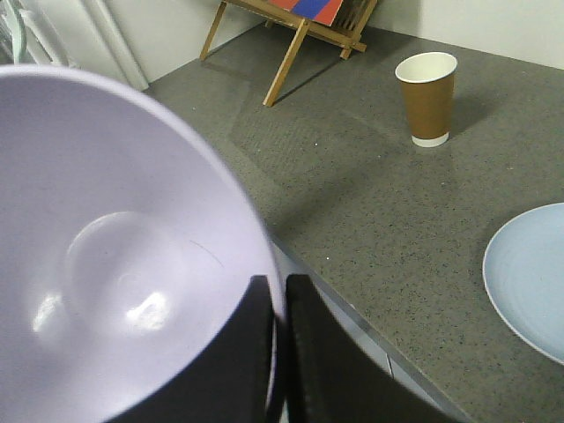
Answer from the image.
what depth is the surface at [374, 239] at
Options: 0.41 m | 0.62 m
0.62 m
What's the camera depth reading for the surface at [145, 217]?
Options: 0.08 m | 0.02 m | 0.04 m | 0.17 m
0.17 m
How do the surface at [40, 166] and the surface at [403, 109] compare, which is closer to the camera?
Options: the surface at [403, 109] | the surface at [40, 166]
the surface at [40, 166]
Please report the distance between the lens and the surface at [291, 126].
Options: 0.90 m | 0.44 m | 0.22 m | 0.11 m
0.90 m
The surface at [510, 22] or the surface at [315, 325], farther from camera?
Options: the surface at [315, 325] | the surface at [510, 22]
the surface at [510, 22]
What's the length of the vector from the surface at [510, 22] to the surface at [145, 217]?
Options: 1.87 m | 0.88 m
0.88 m
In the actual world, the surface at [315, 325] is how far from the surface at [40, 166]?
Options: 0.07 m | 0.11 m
0.11 m
